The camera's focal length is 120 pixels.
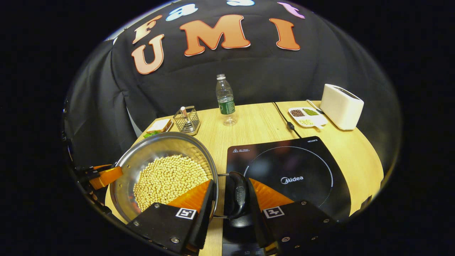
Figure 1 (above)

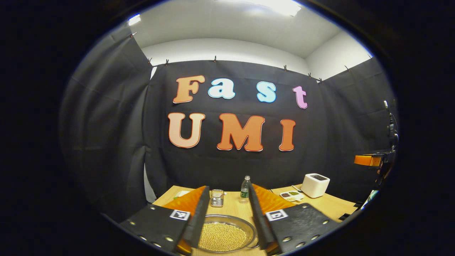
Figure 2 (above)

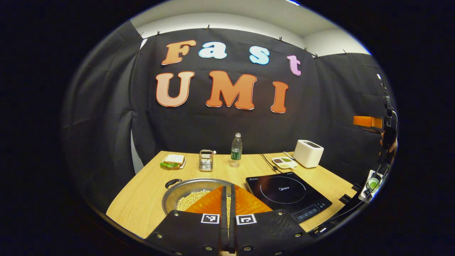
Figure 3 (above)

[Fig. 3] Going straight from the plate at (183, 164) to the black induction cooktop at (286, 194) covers 0.568 m.
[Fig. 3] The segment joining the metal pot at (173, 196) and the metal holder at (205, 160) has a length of 0.321 m.
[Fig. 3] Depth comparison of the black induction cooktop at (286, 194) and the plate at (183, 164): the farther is the plate.
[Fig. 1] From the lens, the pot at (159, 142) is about 0.243 m away.
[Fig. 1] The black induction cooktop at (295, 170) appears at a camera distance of 0.198 m.
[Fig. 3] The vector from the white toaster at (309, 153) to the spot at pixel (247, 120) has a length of 0.549 m.
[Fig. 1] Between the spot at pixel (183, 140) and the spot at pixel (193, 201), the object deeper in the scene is the spot at pixel (183, 140).
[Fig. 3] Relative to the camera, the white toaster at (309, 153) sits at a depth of 0.570 m.
